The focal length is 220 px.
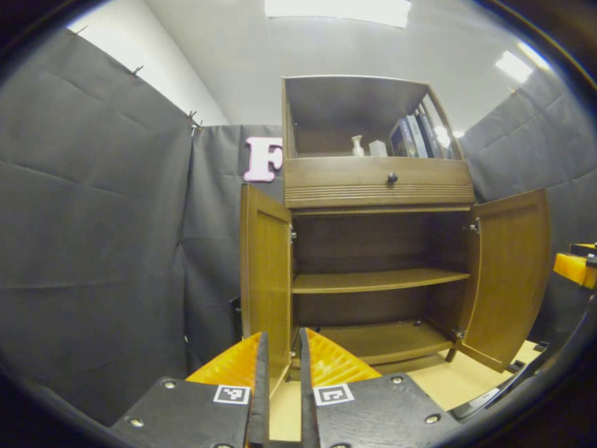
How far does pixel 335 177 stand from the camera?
241 mm

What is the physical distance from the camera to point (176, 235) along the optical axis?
437 millimetres

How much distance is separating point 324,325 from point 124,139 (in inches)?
22.24

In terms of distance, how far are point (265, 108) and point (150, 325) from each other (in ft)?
4.363

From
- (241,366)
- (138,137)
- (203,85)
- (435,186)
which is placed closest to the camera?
(241,366)

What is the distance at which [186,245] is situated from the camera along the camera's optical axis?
45.4cm

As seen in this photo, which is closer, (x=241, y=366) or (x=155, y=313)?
(x=241, y=366)

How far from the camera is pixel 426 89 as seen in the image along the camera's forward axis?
0.981ft

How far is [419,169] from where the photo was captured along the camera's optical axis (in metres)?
0.237

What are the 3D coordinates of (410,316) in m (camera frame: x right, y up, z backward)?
(0.230, -0.210, -0.369)

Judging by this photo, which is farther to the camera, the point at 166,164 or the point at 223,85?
the point at 223,85

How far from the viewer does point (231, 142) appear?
0.518 metres

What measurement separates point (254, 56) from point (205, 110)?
0.402 m

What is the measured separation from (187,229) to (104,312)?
11.30 inches

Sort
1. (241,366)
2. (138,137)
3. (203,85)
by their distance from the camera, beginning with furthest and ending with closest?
(203,85) > (138,137) > (241,366)

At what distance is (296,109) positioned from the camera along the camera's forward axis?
0.372m

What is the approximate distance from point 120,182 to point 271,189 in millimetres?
331

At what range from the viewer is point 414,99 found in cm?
33.0

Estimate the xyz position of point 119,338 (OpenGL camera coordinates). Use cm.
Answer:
(-30.9, -23.6, -24.0)

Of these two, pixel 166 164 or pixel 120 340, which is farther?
pixel 166 164

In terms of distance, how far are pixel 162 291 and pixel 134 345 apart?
152mm

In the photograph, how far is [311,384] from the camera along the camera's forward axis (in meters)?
0.072

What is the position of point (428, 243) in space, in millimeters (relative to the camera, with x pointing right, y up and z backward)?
(259, -44, -383)
